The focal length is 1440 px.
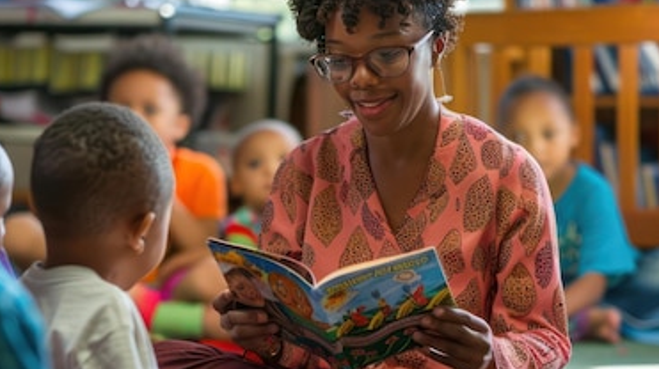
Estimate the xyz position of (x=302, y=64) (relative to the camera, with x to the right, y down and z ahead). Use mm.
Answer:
(-89, -399, 4795)

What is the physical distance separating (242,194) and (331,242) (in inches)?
64.3

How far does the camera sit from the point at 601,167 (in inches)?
157

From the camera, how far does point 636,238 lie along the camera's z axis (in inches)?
146

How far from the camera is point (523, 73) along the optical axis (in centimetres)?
383

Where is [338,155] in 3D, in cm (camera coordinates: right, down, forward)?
(1, -4, 204)

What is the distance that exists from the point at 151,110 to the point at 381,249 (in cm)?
158

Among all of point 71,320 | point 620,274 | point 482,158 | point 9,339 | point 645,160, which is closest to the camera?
point 9,339

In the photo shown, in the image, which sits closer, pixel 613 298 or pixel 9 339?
pixel 9 339

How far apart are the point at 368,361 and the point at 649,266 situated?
6.25ft

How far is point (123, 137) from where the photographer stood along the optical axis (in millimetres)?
1508

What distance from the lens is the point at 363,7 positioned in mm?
1877

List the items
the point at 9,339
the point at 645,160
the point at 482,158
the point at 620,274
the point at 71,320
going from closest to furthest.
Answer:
the point at 9,339 < the point at 71,320 < the point at 482,158 < the point at 620,274 < the point at 645,160

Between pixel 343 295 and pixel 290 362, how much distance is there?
0.42 metres

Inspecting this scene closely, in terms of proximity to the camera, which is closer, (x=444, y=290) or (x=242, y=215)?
(x=444, y=290)

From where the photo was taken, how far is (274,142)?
141 inches

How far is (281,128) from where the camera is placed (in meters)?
3.65

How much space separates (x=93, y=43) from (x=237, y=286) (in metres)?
2.86

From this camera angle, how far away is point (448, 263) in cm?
190

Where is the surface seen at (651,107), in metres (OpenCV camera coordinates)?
(0.94, -0.22, 4.21)

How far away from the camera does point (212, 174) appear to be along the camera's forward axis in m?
3.38

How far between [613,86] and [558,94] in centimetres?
69

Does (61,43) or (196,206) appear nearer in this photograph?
(196,206)
